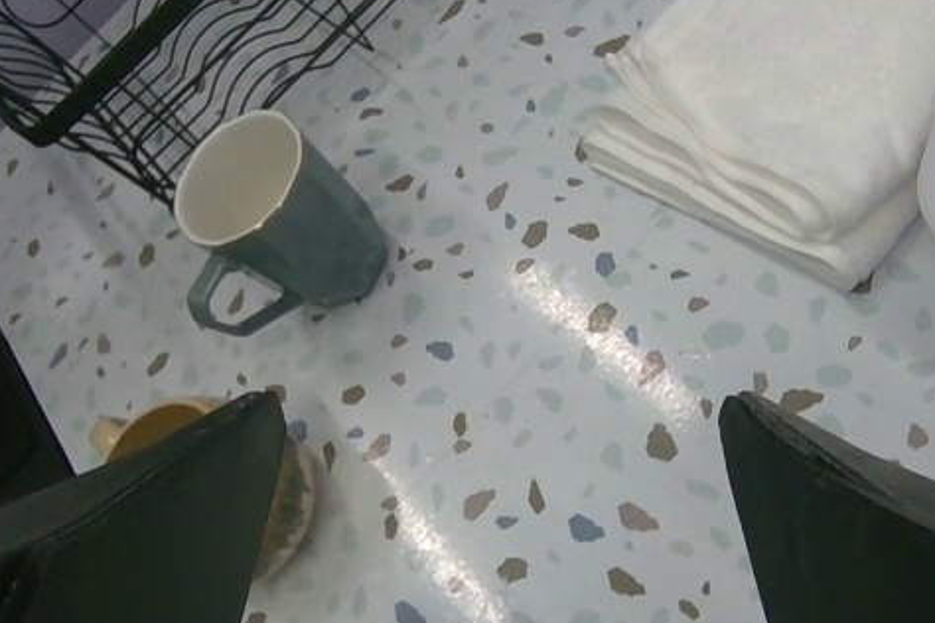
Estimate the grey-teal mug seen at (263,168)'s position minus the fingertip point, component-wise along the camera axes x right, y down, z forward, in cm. (-13.6, -10.3, 29.2)
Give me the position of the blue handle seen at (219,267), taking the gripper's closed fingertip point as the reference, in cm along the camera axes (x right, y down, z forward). (-15.0, -4.5, 26.3)
